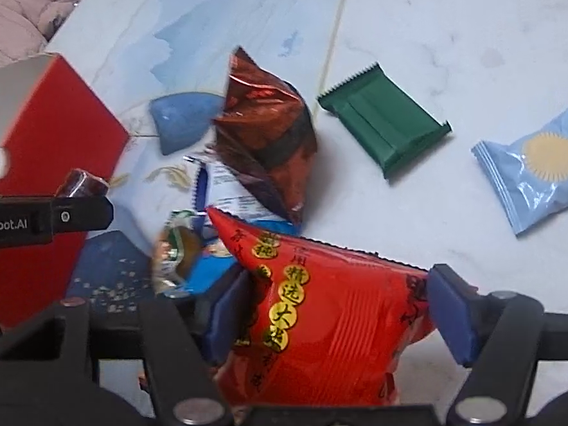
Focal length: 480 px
Input: Q: distance between the light blue pouch at [555, 165] and the red snack bag at [333, 329]?
A. 18 centimeters B. 13 centimeters
Output: A.
Input: Measured side to side, is the green bar packet at [385, 123] larger than 8.2 centimeters?
A. Yes B. No
Output: B.
Input: What distance is the red snack bag at [333, 329] from the camera at?
A. 12 centimeters B. 39 centimeters C. 22 centimeters
Output: A.
